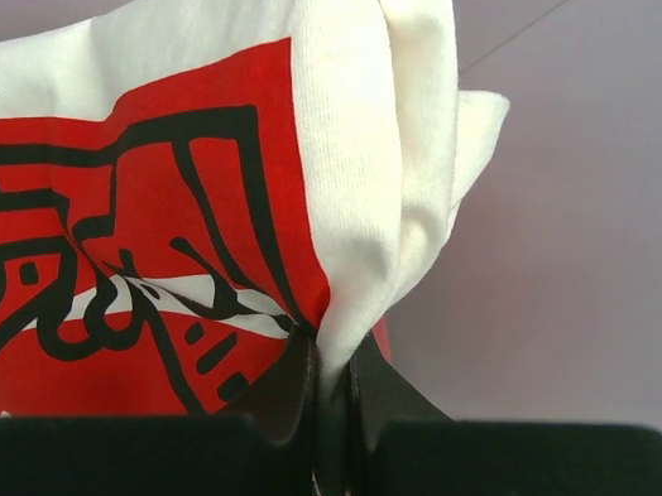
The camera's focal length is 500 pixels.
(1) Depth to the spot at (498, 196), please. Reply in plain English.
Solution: The distance from the camera to the spot at (498, 196) is 337 millimetres.
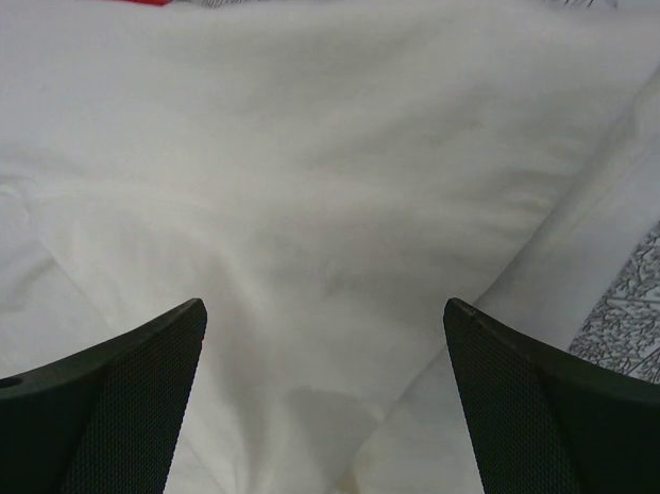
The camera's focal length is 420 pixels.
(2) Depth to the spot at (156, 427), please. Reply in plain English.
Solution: The distance from the camera to the spot at (156, 427) is 106 millimetres.
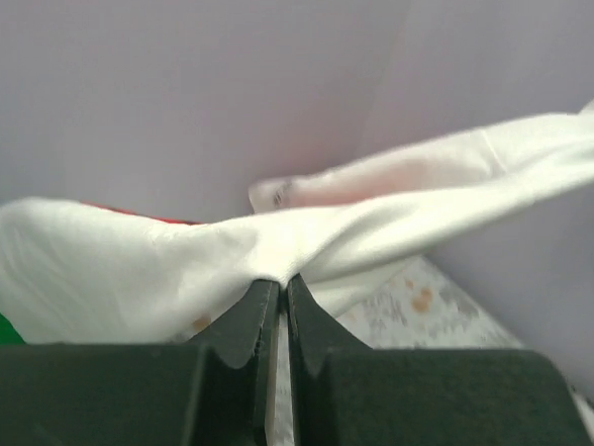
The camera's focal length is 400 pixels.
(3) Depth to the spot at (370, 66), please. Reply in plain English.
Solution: The distance from the camera to the spot at (370, 66) is 835 millimetres.
